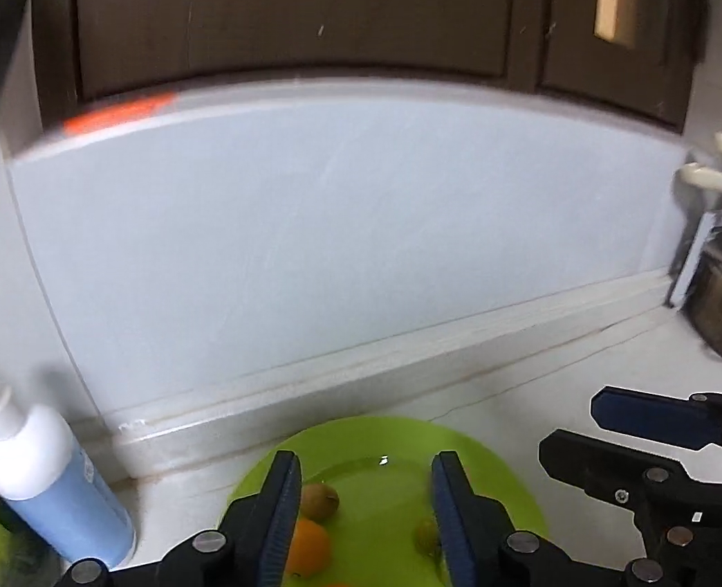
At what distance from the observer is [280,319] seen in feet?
0.948

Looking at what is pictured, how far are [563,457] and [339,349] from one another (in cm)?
21.8

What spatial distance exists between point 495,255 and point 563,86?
0.676 feet

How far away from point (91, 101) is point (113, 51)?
3.6 centimetres

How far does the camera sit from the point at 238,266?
0.255m

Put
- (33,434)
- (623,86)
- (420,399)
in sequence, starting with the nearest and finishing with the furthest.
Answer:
(33,434)
(420,399)
(623,86)

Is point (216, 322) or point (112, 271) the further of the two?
point (216, 322)

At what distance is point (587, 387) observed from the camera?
1.268 feet

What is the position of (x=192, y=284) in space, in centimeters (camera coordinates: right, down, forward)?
(-10.3, -0.7, 24.6)

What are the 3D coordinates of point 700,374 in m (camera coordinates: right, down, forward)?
(0.434, 0.085, 0.409)

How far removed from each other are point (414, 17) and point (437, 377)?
0.308 metres

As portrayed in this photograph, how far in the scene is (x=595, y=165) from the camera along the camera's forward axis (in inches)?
13.54

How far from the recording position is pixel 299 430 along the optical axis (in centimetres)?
32.8

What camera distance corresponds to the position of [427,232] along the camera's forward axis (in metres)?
0.305

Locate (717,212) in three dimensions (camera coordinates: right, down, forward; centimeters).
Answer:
(51.2, -14.1, 44.9)

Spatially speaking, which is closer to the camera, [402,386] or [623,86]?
[402,386]

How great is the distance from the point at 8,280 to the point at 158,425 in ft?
0.498

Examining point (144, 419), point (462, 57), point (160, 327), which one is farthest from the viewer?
point (462, 57)

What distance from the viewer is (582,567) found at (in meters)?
0.064

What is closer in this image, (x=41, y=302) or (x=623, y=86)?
(x=41, y=302)

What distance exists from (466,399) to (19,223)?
371 millimetres

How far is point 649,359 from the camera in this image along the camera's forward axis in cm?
43.0

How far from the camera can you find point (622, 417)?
14.4 centimetres
